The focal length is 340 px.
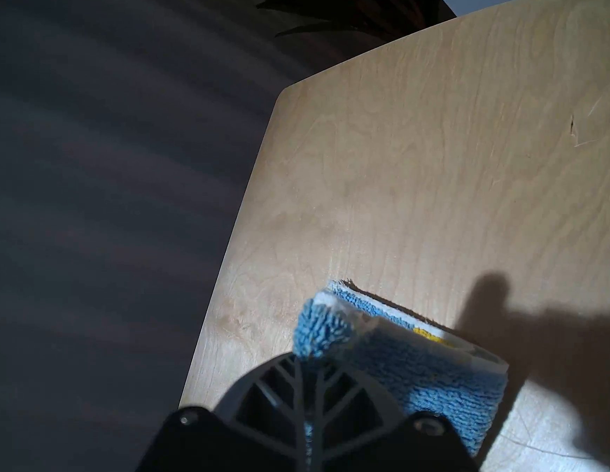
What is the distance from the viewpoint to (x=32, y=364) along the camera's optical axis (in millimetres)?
770

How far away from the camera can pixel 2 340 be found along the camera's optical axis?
72.5 centimetres

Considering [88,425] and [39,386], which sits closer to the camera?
[39,386]

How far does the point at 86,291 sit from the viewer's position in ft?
2.73

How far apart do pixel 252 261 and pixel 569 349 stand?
13.36 inches

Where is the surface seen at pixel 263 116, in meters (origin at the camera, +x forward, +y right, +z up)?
(1.033, -0.126, 0.363)

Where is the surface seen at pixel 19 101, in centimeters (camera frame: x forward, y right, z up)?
(69.1, -65.8, 31.7)

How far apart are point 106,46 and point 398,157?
0.86 m

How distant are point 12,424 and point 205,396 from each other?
796 mm

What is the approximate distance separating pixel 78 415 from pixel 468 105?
3.738 feet

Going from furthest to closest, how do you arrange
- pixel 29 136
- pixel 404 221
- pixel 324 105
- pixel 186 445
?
pixel 29 136
pixel 324 105
pixel 404 221
pixel 186 445

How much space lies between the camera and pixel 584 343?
142 mm

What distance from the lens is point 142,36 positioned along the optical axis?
81.9 cm

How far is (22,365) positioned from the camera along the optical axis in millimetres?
757

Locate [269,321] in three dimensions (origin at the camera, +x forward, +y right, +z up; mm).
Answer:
(356, -38, -90)

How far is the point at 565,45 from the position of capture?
19.0 centimetres

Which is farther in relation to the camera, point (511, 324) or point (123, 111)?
point (123, 111)

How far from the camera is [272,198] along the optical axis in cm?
43.1

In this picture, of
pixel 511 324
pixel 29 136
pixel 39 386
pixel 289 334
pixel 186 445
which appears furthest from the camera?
pixel 39 386

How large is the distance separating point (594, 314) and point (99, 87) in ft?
3.25

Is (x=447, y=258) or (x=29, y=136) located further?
(x=29, y=136)

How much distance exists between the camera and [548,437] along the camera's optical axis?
0.458 ft

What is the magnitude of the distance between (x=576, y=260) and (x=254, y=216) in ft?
1.19
